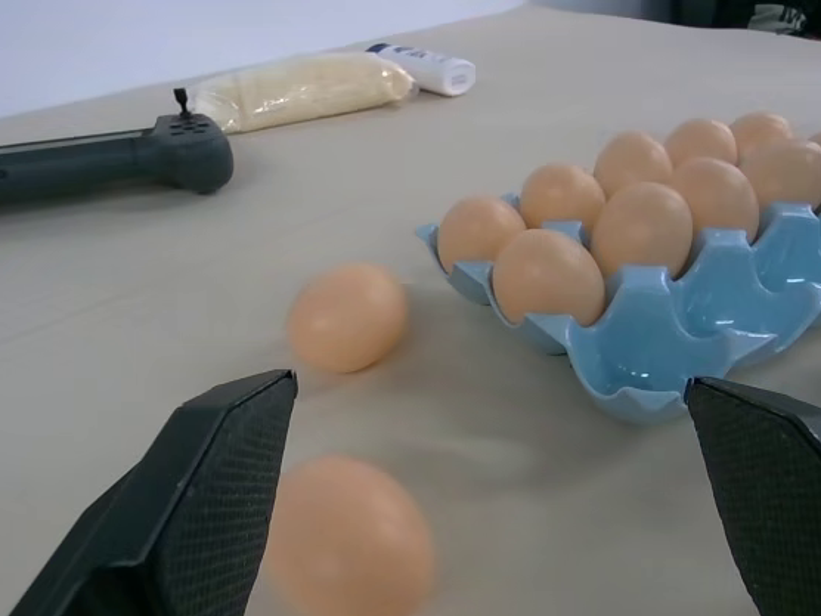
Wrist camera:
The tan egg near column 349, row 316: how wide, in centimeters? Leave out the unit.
4.8

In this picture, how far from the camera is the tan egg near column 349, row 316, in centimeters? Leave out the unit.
21.3

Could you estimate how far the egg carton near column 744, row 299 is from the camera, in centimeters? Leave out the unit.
22.3

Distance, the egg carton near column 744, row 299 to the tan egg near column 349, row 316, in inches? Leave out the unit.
5.9

